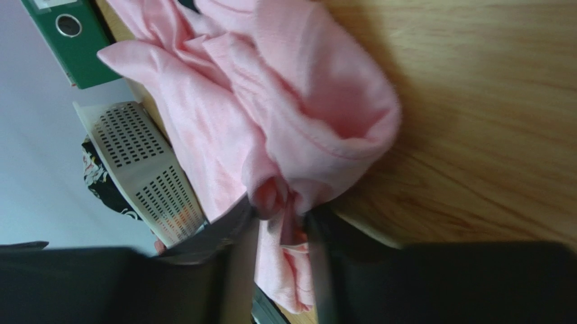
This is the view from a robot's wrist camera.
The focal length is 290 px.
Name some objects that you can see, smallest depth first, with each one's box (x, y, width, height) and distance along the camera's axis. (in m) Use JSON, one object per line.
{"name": "green binder", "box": [22, 0, 98, 89], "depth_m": 0.411}
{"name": "black patterned cloth", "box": [82, 136, 60, 84], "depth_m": 0.458}
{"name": "white plastic basket", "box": [74, 102, 130, 145], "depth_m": 0.488}

